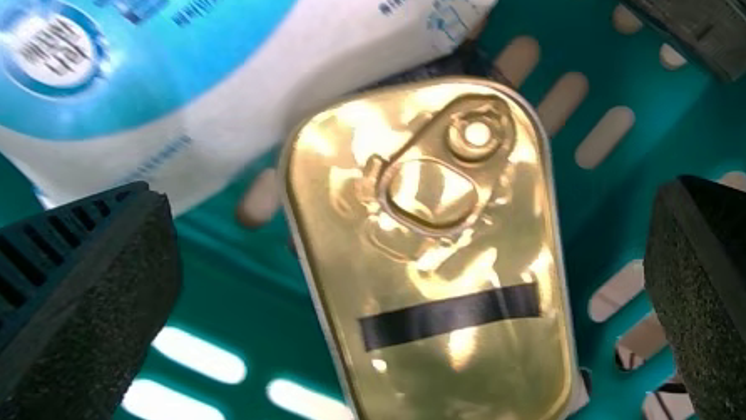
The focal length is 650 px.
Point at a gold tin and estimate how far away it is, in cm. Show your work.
Location: (422, 193)
Edges: (311, 290), (559, 248)
Size in pixels = √((559 − 311)² + (290 − 248)²) = 252 px
Actual size ≈ 5.7 cm
Depth = focal length × actual size ÷ size in pixels = 650 × 5.7 ÷ 252 = 14.7 cm
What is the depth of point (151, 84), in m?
0.125
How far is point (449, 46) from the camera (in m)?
0.141
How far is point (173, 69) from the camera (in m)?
0.124
